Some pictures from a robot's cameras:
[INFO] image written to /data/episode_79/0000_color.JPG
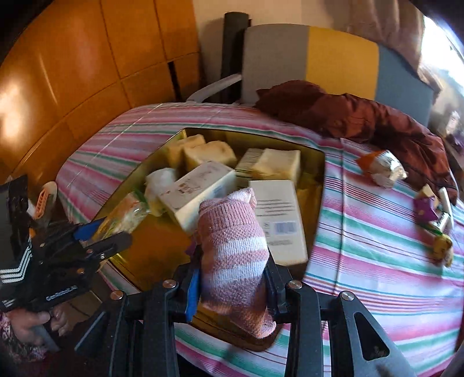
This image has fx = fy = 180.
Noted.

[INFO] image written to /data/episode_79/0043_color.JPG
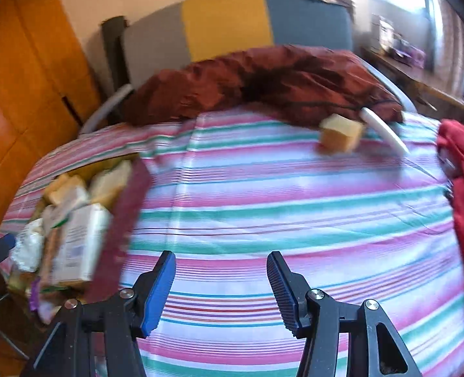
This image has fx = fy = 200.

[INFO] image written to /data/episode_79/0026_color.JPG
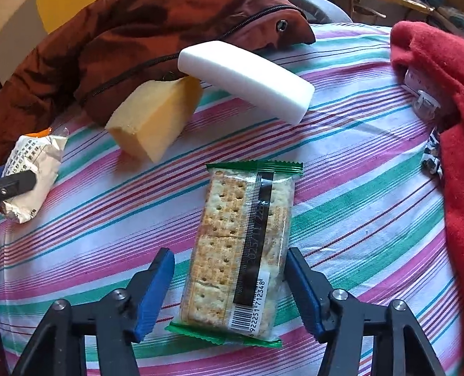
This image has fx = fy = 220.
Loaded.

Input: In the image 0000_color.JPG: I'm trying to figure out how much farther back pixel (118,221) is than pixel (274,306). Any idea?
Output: 0.096 m
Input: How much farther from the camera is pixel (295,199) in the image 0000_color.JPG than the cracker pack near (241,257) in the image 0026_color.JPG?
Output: 0.076 m
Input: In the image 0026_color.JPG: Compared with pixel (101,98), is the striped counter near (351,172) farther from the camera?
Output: No
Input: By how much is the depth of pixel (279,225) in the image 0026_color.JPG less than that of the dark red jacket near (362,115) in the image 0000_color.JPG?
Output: 0.191 m
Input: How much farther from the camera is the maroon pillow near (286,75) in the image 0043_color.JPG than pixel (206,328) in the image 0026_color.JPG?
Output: 0.239 m
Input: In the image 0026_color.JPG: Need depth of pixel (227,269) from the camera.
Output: 0.102 m
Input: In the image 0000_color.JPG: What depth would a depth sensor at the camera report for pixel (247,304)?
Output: 0.075 m
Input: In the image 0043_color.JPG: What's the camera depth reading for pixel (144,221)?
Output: 0.242 m
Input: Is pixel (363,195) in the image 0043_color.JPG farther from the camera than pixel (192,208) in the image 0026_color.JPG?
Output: Yes
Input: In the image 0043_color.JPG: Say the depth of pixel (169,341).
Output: 0.143 m
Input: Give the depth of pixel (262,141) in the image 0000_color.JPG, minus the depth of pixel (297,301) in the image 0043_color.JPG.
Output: 0.220 m
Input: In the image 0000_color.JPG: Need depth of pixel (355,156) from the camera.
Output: 0.318 m
